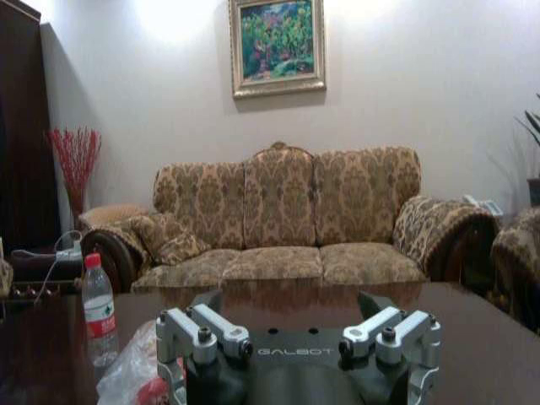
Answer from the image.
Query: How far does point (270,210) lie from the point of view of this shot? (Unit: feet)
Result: 6.8
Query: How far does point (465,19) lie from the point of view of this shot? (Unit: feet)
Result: 7.0
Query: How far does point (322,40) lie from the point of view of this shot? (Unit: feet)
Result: 7.4
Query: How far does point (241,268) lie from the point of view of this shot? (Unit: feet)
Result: 5.1
